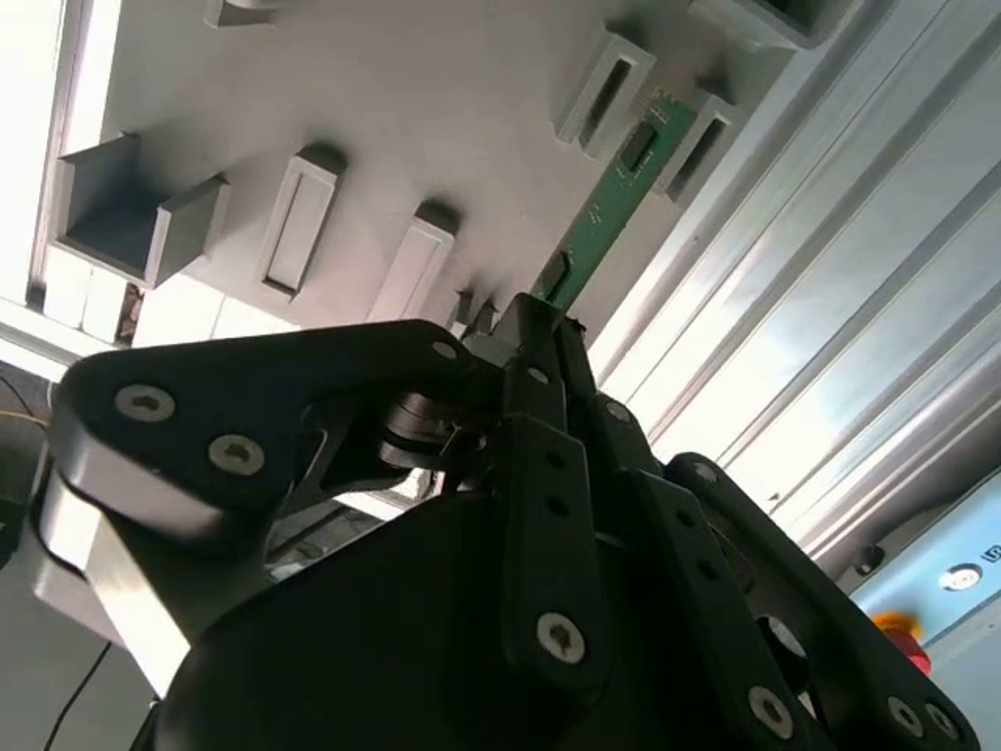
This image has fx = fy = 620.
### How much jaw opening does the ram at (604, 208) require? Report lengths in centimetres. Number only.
1.2

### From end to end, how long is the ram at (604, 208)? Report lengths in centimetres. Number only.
6.0

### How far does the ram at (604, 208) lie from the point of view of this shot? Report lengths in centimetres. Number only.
16.2

